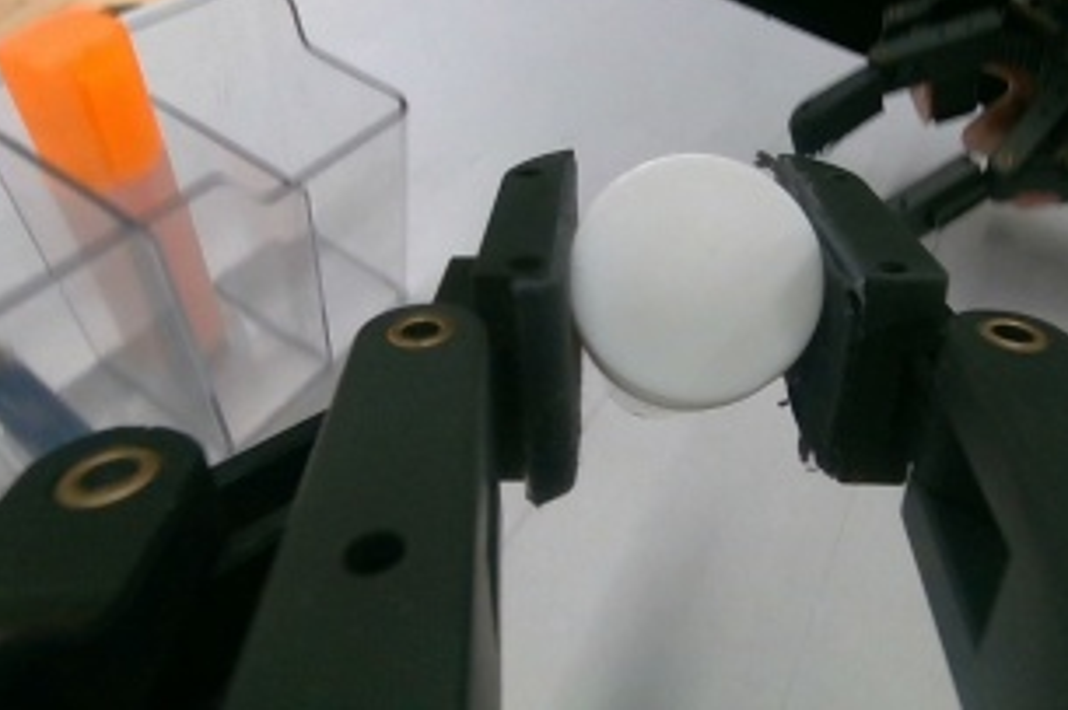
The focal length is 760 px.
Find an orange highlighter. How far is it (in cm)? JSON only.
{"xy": [68, 64], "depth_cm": 16.6}
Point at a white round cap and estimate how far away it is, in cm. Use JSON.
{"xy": [698, 267], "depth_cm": 9.6}
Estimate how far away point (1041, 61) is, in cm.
28.0
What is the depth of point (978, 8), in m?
0.293
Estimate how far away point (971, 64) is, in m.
0.292
